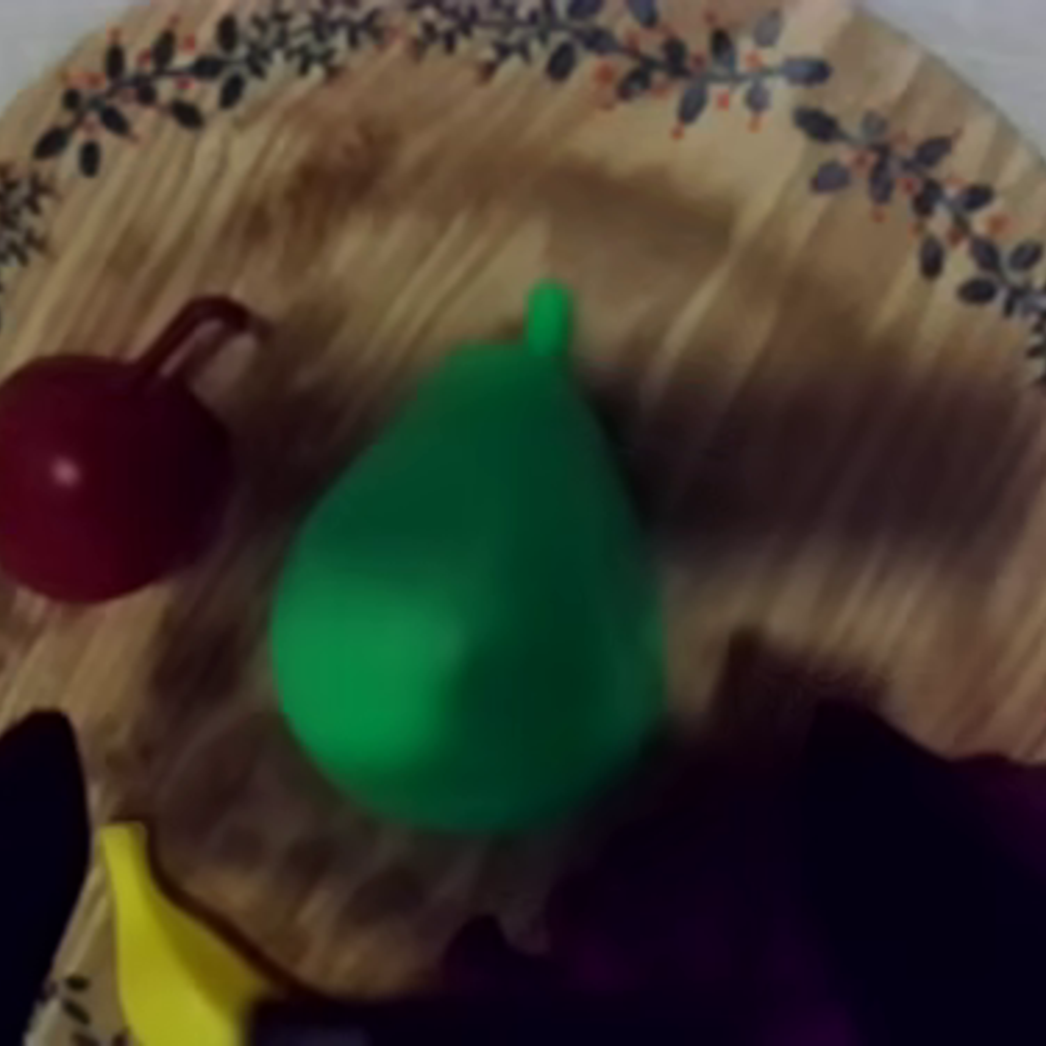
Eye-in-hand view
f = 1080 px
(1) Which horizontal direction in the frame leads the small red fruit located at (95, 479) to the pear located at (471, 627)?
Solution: right
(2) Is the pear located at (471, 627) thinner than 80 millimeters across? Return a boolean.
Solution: true
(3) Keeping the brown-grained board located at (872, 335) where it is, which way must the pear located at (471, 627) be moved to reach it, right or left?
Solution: right
